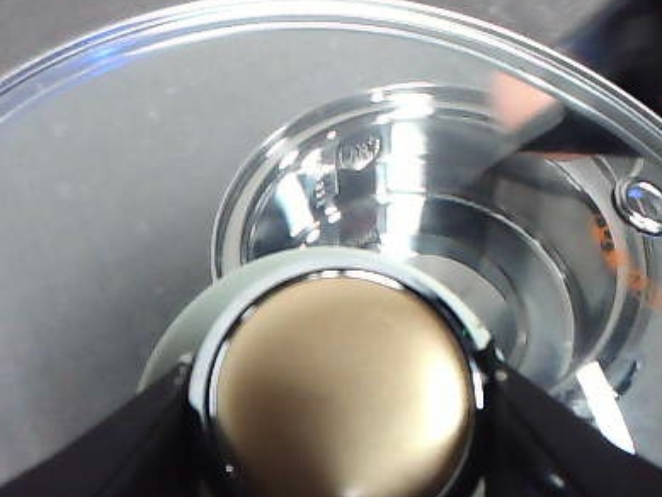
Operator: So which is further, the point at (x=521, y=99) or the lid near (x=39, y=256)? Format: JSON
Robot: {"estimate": "lid near (x=39, y=256)"}
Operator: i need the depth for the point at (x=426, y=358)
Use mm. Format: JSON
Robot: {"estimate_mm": 111}
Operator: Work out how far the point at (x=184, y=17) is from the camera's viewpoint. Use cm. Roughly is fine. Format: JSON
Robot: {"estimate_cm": 21}
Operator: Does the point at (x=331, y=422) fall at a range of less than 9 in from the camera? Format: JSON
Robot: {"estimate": true}
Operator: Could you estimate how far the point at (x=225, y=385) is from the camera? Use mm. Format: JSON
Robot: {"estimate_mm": 110}
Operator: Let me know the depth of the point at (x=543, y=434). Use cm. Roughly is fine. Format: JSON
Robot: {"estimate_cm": 10}
